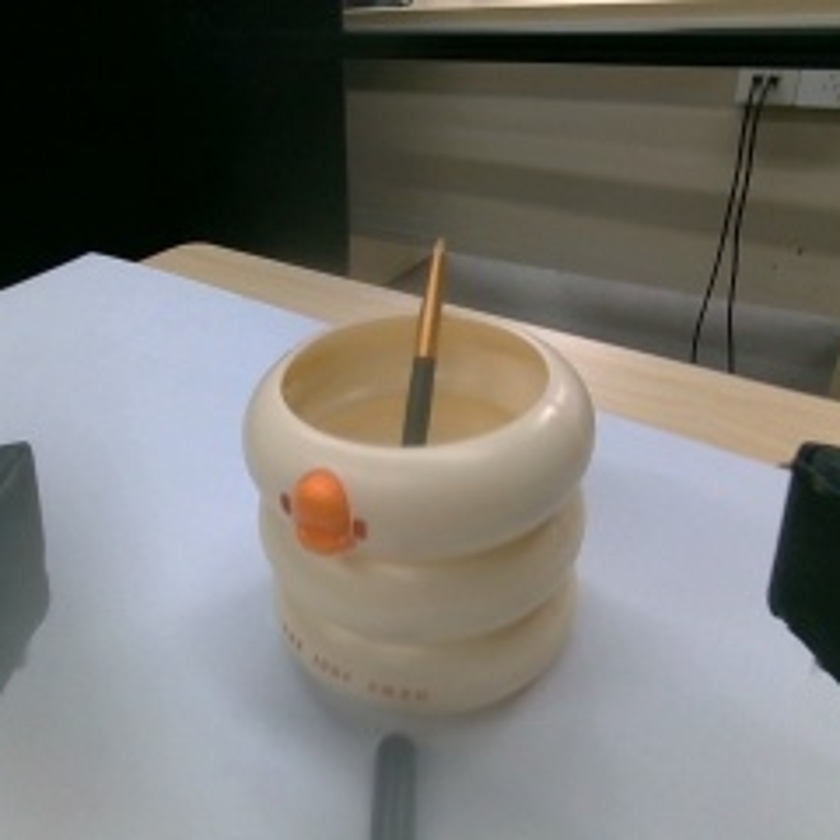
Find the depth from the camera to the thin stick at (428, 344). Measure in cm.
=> 23.7
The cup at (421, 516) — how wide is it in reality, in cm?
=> 9.5
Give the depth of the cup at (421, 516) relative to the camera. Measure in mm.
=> 188
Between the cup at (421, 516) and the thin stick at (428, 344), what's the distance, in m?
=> 0.069
